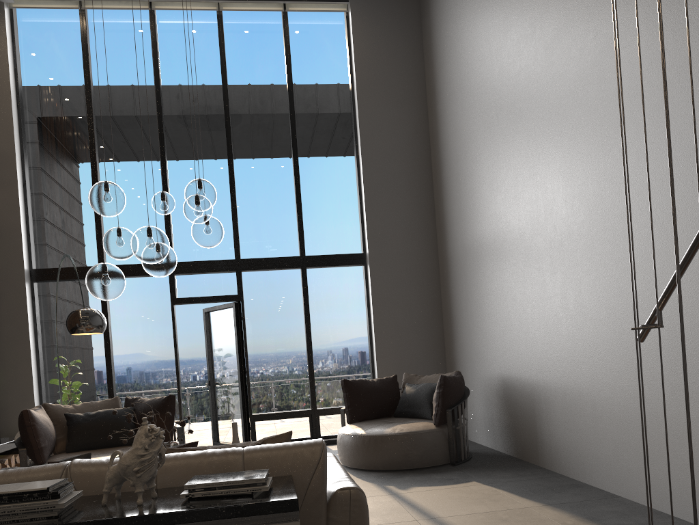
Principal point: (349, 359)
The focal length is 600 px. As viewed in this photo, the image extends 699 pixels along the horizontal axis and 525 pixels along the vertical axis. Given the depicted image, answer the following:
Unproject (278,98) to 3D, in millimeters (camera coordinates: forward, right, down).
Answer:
(8037, -950, -3507)

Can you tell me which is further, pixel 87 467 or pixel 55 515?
pixel 87 467

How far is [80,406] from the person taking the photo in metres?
6.13

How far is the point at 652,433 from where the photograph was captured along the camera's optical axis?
152 inches

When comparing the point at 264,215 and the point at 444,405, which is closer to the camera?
the point at 444,405

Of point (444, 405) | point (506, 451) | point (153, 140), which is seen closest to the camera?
point (444, 405)

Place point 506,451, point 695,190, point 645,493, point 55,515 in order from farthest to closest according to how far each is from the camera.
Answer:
point 506,451 → point 645,493 → point 695,190 → point 55,515

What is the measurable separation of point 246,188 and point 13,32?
337 cm

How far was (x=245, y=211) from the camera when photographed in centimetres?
796

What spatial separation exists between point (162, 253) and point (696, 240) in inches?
118

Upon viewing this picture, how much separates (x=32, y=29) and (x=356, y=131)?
4.30 m

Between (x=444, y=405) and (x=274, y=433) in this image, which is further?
(x=274, y=433)

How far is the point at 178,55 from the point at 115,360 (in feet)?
13.4

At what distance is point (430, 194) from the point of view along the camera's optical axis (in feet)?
26.4

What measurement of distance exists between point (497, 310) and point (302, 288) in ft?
9.48

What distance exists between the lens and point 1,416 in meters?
7.26

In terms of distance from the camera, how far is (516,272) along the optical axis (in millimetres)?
5697

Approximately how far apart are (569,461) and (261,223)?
504 centimetres

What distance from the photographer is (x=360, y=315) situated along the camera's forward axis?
26.8 feet

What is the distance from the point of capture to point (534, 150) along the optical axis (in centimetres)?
517

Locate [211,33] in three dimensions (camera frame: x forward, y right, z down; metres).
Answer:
(7.91, -1.82, -4.32)

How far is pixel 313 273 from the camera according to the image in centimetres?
809

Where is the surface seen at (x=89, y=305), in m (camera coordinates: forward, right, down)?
(7.67, -3.34, -0.69)
